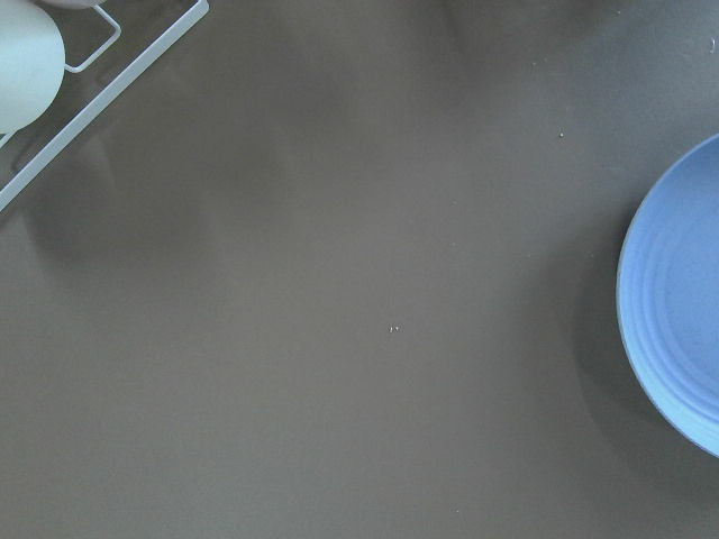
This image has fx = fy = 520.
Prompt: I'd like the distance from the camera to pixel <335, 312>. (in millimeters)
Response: 359 millimeters.

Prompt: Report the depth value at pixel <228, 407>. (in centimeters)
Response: 35.9 centimeters.

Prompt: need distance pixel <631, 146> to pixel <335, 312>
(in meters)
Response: 0.234 meters.

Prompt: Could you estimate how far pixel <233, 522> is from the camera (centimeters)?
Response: 35.8 centimeters.

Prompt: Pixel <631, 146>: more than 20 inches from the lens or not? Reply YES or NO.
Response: NO.

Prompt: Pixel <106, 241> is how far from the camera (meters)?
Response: 0.363 meters.

